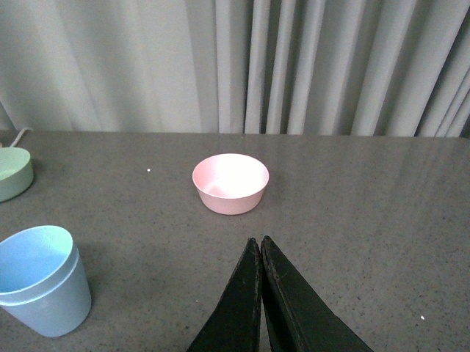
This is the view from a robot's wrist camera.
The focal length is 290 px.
[INFO] the green bowl at <15, 159> depth from viewpoint (inches): 21.3
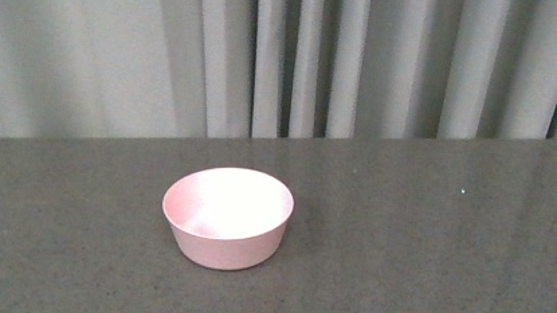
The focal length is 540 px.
[INFO] the pink bowl depth from viewpoint (inches): 21.5
